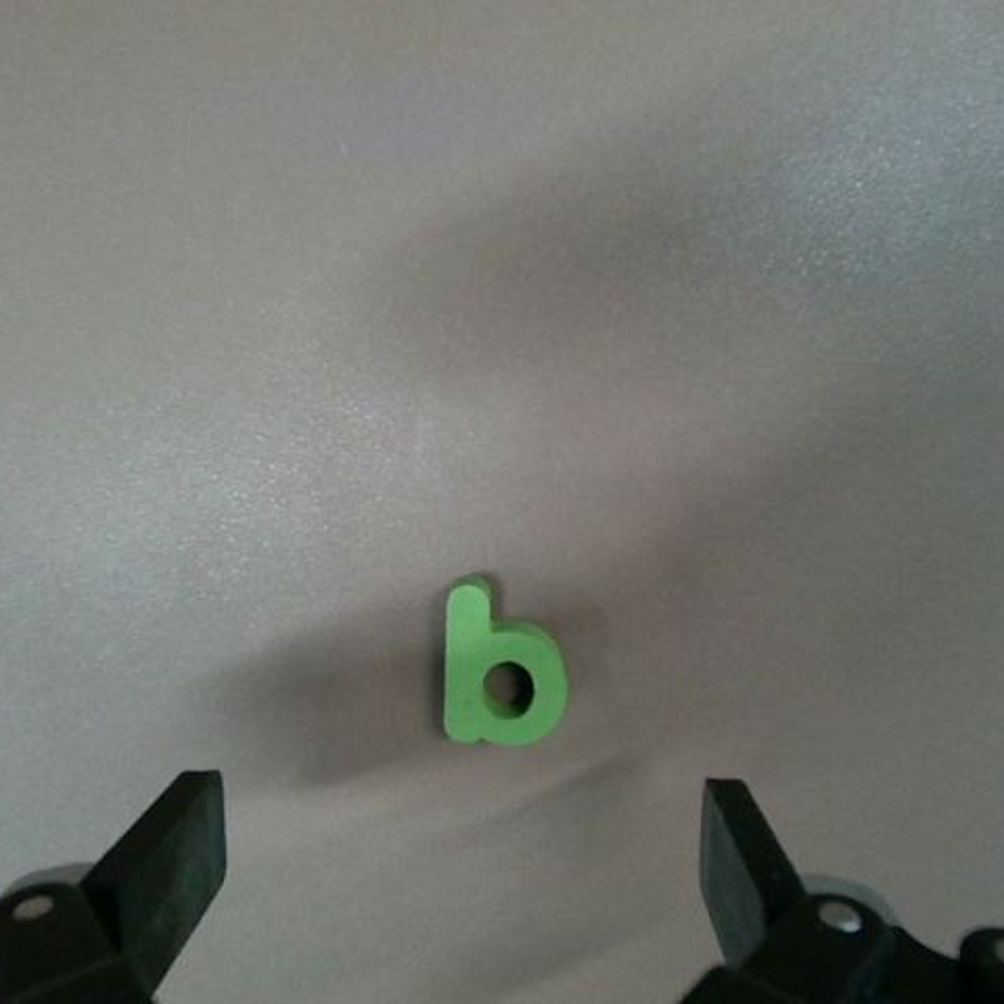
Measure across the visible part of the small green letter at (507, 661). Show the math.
Physical span ≈ 2.2 cm
Edges: (447, 660), (562, 662)
Span in the image = √((562 − 447)² + (662 − 660)²) = 115 px
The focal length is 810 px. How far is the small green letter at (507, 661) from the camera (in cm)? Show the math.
Distance = focal length × physical span ÷ span in the image = 810 × 2.2 ÷ 115 = 15.5 cm
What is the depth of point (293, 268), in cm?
15.0
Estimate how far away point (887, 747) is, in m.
0.16
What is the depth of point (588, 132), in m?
0.15
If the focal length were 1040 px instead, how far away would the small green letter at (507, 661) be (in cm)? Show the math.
Distance = focal length × physical span ÷ span in the image = 1040 × 2.2 ÷ 115 = 19.9 cm
